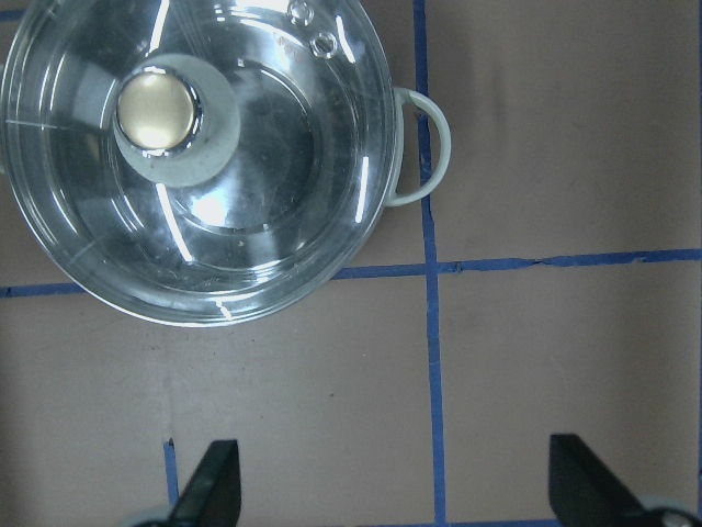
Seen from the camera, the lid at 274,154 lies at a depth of 39.0 centimetres.
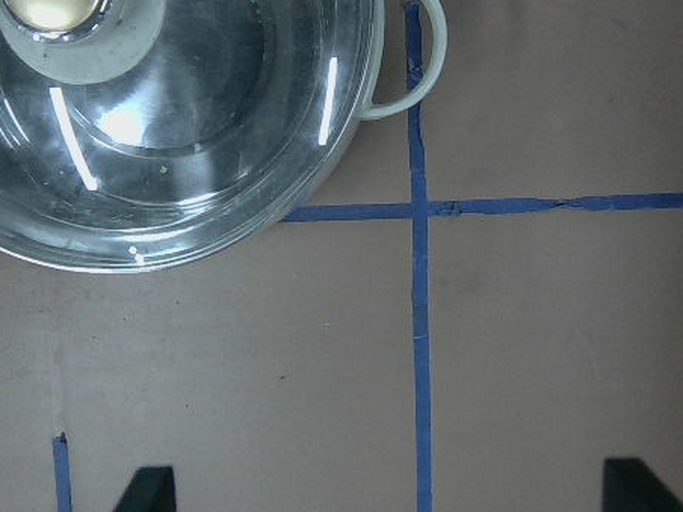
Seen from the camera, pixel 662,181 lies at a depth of 45.1 centimetres.
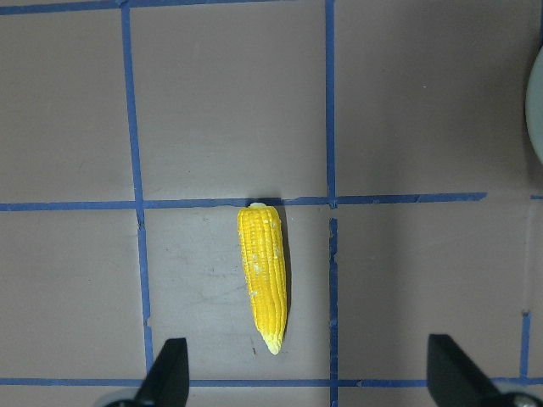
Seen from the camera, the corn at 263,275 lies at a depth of 45.2 centimetres.
